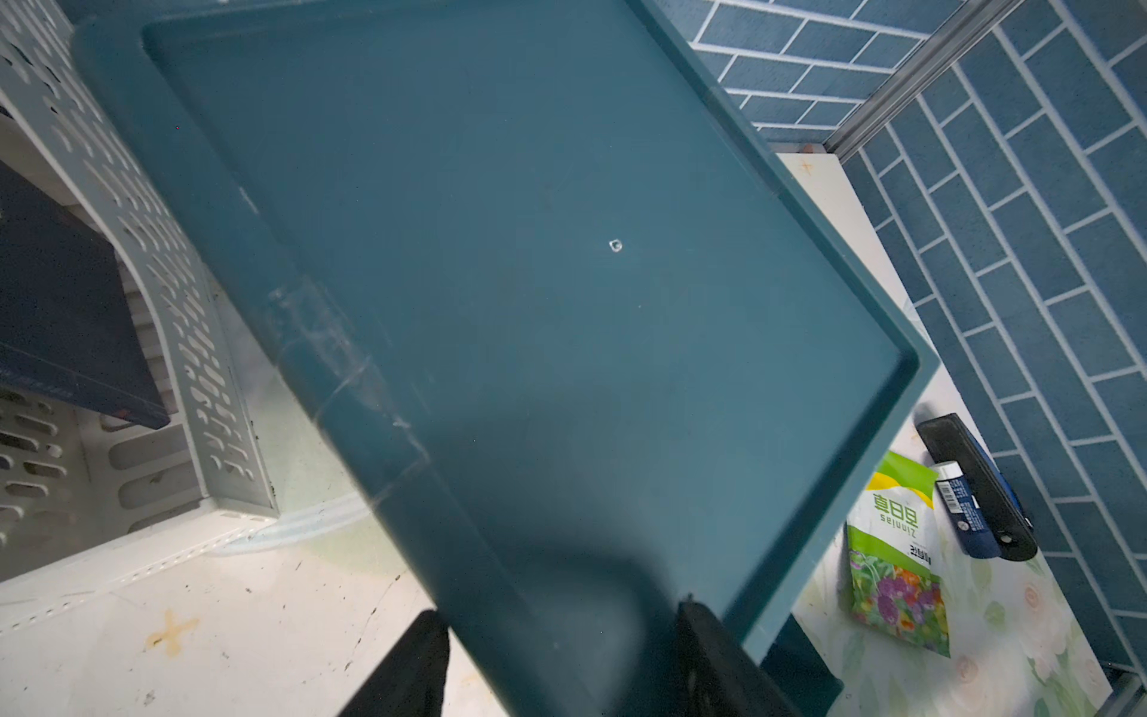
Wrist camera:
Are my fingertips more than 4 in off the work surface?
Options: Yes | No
Yes
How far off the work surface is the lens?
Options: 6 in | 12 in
12 in
